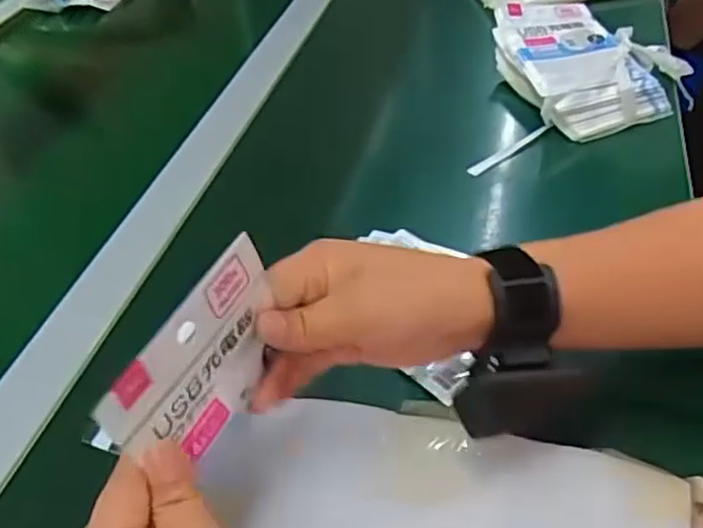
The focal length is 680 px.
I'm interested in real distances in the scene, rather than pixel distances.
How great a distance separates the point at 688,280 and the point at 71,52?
138.2cm

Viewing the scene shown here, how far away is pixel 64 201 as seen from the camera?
3.561 feet

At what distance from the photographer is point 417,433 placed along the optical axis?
390mm

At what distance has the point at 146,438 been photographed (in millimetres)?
269

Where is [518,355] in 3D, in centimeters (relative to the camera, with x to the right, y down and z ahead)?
(8.5, 4.7, 34.6)

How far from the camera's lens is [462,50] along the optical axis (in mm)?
1201

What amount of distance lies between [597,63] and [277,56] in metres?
0.552

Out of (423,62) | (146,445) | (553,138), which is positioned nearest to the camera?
(146,445)

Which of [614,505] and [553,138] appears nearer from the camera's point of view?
[614,505]

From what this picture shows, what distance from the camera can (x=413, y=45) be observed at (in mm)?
1161

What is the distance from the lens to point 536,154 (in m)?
0.608

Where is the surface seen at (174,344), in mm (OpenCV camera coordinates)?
(-70, 32, 270)

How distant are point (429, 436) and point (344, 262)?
12.5 cm

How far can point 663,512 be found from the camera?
34.1 centimetres

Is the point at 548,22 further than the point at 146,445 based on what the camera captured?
Yes

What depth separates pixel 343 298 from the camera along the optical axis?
0.320 metres

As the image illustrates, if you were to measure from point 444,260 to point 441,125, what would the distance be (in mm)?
1029

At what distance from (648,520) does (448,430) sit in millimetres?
113

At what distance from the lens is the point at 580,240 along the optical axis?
366 millimetres

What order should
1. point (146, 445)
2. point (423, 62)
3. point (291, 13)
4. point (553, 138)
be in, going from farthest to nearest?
1. point (423, 62)
2. point (291, 13)
3. point (553, 138)
4. point (146, 445)

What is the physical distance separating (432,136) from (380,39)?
0.270 m

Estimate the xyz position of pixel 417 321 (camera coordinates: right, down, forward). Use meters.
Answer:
(0.031, 0.028, 0.324)

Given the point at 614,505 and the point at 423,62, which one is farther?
the point at 423,62
